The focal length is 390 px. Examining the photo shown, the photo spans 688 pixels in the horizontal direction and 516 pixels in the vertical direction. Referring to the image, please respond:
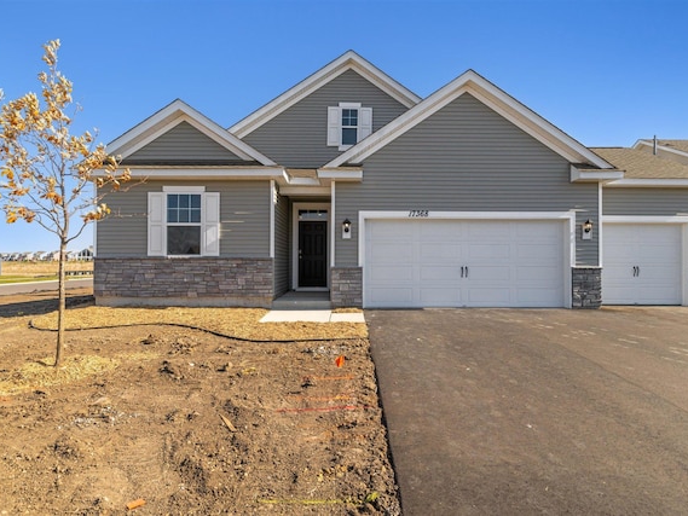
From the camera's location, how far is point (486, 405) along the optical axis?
158 inches

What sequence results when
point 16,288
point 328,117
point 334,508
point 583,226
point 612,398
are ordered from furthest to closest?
point 16,288, point 328,117, point 583,226, point 612,398, point 334,508

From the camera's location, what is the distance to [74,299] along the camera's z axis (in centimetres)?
1225

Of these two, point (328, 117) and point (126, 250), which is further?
point (328, 117)

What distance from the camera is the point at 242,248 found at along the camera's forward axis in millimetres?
10137

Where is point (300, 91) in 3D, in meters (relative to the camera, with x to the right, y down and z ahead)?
(-1.45, -5.58, 13.06)

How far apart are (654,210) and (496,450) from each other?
10.9m

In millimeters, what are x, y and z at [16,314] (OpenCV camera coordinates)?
(-8029, 1392, 9775)

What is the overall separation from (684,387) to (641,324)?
4.23 metres

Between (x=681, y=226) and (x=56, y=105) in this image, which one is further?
(x=681, y=226)

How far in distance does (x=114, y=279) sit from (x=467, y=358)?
8.98 metres

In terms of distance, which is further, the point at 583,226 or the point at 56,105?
the point at 583,226

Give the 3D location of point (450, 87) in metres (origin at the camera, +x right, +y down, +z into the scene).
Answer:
(2.74, -4.38, 9.94)

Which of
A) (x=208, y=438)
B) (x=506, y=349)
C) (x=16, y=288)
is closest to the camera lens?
(x=208, y=438)

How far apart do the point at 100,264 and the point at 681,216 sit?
1568cm

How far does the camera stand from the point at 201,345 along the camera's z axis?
21.2ft

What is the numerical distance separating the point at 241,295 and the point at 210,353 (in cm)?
415

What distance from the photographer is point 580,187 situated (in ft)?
33.0

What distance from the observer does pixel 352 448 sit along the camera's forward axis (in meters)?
3.14

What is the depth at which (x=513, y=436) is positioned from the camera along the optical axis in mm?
3323

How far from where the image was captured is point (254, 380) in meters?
4.78

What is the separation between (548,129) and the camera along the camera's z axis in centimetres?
986

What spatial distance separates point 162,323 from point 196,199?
352cm
